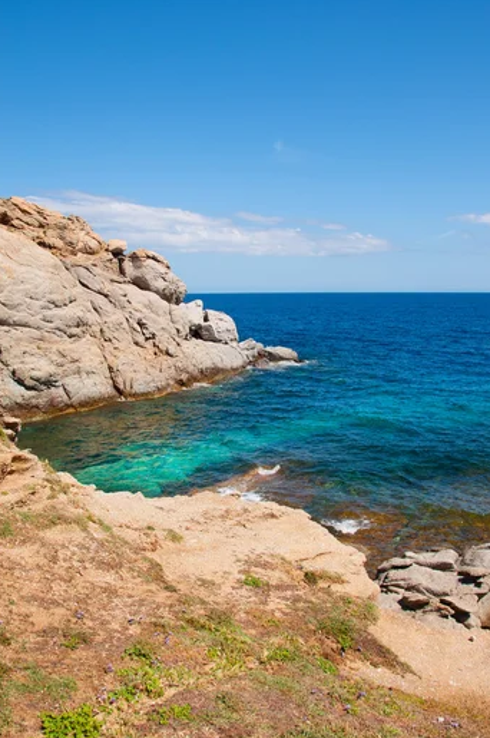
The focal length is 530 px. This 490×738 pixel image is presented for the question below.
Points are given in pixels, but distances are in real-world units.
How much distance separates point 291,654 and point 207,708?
153 inches

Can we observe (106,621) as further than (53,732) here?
Yes

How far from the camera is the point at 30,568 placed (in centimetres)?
1467

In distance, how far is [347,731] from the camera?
10.9 m

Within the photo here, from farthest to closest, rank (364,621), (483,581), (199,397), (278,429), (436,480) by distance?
(199,397)
(278,429)
(436,480)
(483,581)
(364,621)

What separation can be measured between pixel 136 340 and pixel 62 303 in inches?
367

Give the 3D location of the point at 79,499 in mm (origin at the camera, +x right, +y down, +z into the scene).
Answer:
(-6263, 4934, 19635)

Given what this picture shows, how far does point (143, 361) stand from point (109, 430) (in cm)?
1412

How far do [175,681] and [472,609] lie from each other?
14104 mm

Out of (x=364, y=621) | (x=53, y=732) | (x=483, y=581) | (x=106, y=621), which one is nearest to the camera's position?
(x=53, y=732)

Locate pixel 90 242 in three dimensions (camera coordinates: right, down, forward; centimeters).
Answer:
(-1783, -1455, 6054)

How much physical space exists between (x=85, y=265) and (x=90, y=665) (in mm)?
49907

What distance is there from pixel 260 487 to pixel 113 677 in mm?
21938

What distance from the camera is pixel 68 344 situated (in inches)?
1954

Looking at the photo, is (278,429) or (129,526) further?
(278,429)

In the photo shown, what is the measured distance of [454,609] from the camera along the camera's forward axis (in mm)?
20671

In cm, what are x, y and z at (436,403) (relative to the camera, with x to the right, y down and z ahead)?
(1942, 352, 5398)

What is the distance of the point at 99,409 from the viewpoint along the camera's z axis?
4949 centimetres

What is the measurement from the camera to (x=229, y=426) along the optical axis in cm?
4572

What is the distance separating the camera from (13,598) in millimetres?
13297

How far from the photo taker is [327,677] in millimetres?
13374

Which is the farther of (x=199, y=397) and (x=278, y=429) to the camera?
(x=199, y=397)

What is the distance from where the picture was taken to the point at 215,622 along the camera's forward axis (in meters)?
14.8
